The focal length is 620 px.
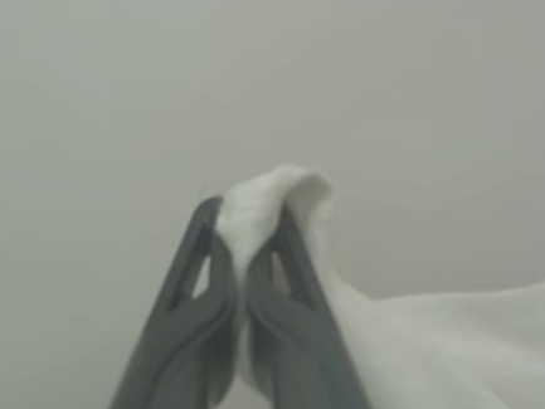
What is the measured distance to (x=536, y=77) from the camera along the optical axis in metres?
0.49

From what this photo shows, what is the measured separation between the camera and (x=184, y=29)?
43.3 cm

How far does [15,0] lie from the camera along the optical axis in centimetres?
40.6

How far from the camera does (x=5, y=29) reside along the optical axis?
0.41m

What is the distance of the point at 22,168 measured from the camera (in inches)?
17.23

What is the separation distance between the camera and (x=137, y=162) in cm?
45.5

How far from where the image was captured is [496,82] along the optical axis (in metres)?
0.49

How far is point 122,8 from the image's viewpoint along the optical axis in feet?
1.38

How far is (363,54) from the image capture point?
0.46 m
